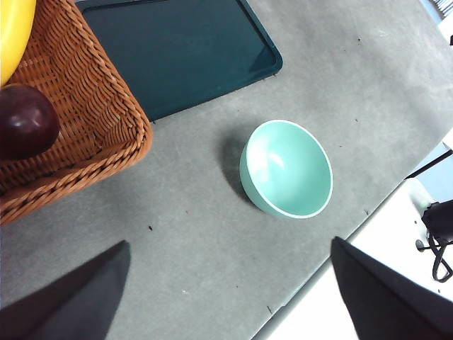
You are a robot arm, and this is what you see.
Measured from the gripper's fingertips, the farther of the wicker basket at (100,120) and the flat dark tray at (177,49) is the flat dark tray.
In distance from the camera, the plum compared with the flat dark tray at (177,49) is closer.
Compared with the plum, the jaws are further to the right in the image.
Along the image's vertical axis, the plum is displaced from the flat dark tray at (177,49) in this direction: down.
